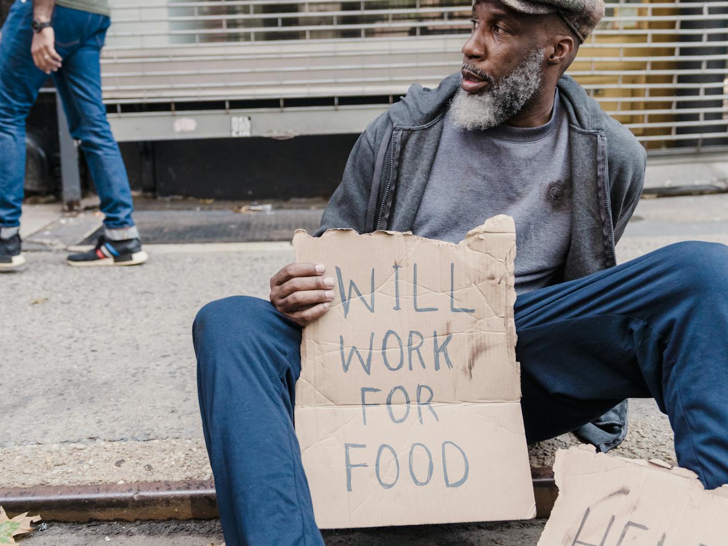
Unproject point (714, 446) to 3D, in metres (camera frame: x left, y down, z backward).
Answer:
(-0.67, 0.33, -1.77)

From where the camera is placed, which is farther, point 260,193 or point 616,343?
point 260,193

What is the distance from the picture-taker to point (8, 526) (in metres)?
2.27

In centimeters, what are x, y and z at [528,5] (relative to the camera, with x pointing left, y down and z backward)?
(-40, -66, -226)

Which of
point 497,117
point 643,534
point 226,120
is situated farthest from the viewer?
point 226,120

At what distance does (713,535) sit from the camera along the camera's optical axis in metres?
1.69

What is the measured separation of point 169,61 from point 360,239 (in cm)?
409

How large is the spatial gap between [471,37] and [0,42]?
3005 millimetres

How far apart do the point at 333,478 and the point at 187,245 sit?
339cm

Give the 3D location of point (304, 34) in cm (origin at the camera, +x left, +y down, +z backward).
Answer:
(40, -157, -595)

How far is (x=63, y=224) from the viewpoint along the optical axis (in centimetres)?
573

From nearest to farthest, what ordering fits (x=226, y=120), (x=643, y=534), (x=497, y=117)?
(x=643, y=534) → (x=497, y=117) → (x=226, y=120)

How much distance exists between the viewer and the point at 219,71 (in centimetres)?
574

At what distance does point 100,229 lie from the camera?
4991 millimetres

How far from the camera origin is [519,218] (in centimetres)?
232

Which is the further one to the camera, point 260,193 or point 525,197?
point 260,193

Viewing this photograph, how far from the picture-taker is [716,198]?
6426 mm

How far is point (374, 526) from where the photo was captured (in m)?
2.02

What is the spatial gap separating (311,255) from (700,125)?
525 cm

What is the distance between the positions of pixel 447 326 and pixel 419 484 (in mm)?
361

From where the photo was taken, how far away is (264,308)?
6.52 ft

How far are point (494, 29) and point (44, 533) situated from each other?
5.73ft

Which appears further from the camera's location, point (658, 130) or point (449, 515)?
point (658, 130)
